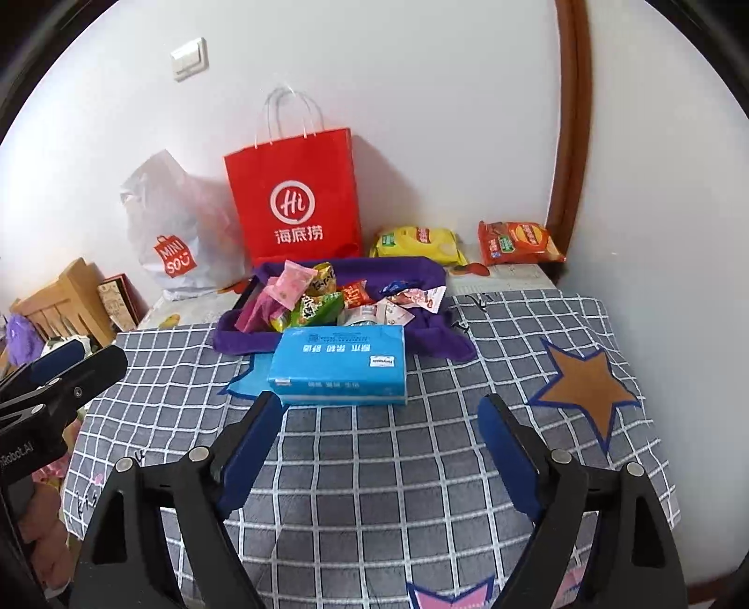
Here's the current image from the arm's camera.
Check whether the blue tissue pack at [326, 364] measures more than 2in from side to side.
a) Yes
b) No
a) Yes
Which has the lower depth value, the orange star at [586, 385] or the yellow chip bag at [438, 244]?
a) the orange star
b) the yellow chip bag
a) the orange star
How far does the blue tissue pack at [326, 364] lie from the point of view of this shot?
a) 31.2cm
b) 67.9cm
a) 31.2cm
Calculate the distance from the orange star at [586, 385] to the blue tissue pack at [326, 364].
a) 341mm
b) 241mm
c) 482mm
a) 341mm
